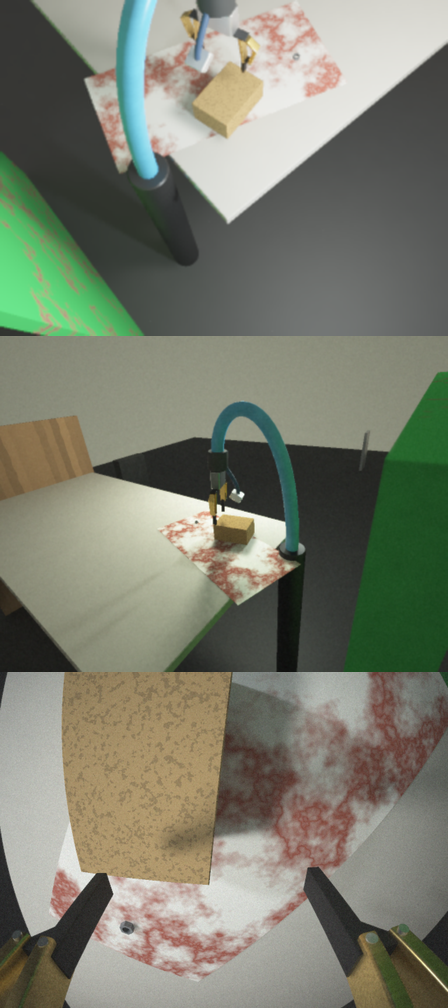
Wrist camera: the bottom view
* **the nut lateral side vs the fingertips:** left
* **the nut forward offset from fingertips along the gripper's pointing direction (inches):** 4.0
